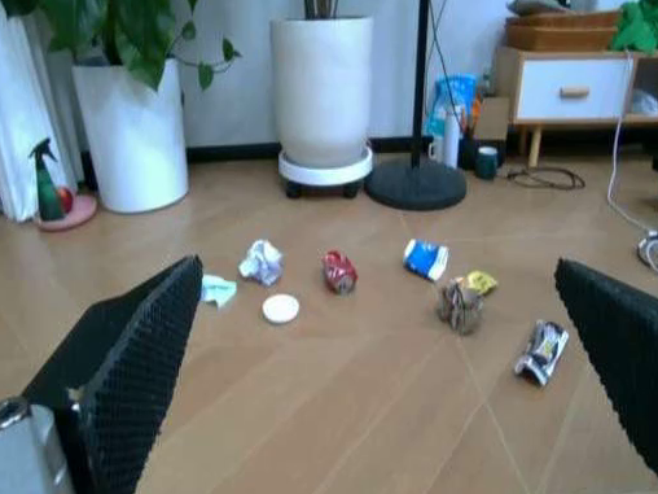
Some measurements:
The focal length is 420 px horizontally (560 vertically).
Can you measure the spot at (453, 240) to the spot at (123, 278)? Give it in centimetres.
around 103.1cm
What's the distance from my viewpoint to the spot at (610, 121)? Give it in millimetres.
around 1787mm
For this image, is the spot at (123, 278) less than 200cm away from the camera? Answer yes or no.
yes
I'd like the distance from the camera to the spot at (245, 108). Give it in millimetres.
around 2026mm
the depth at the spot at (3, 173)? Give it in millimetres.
around 1506mm
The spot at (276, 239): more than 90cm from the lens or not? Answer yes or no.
yes
